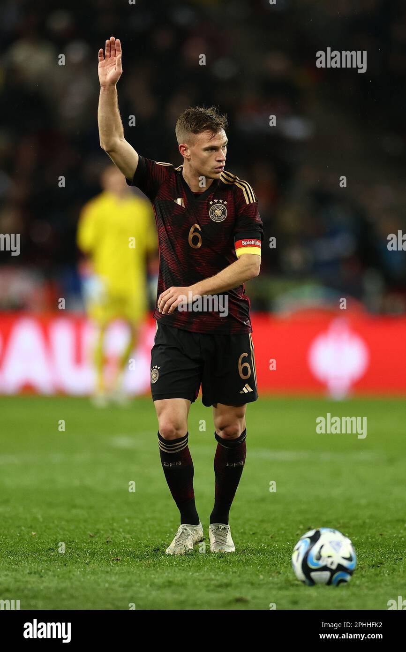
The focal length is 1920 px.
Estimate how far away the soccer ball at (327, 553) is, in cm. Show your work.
Edges: (291, 558), (357, 558)
Physical size ~ 26.9 cm
Size in pixels = 357 - 291 = 66 px
Distance = focal length * physical size / size in pixels = 1920 * 26.9 / 66 = 782.5 cm
